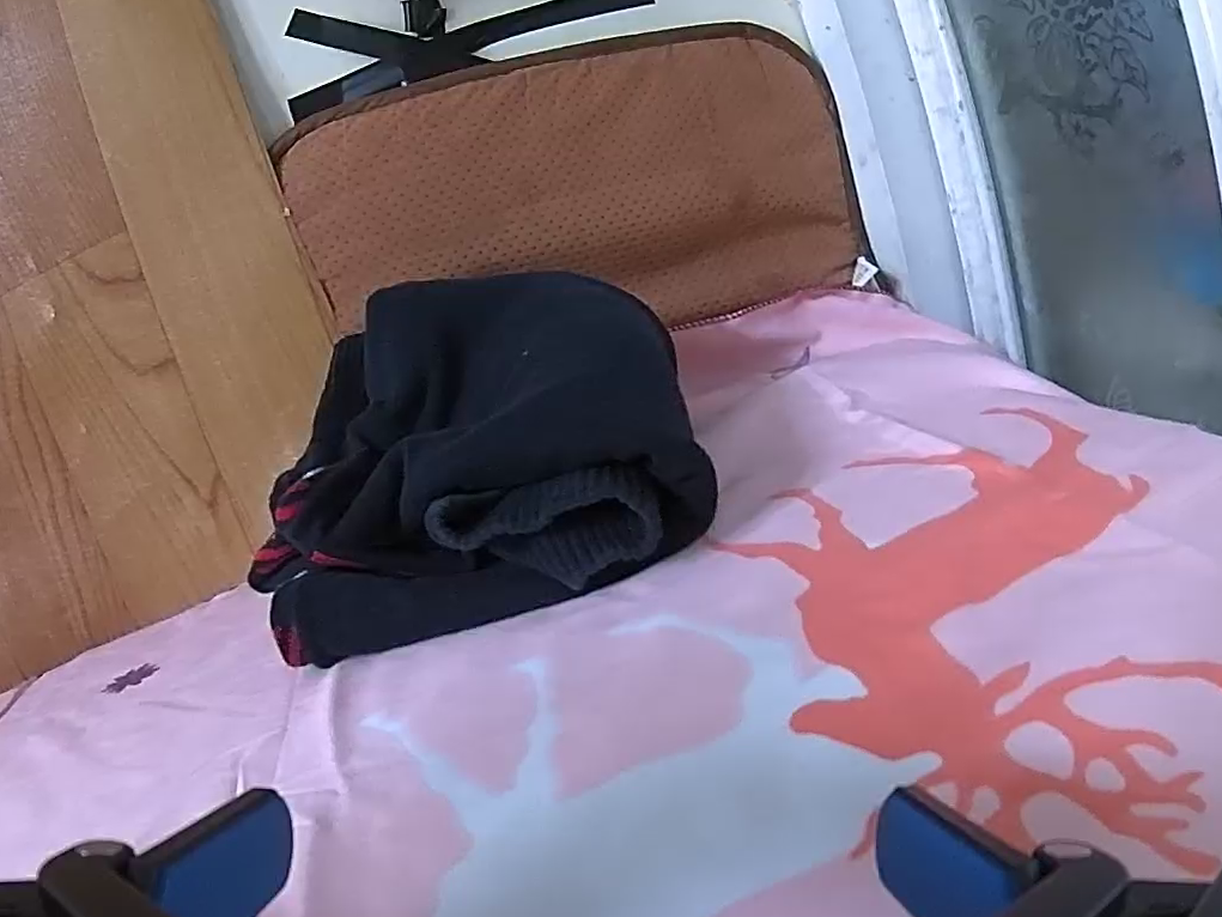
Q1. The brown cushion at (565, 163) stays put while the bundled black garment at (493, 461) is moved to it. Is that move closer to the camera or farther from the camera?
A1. farther

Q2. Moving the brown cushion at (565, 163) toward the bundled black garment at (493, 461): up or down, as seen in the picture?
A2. down

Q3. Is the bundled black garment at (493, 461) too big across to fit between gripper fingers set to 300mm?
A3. No.

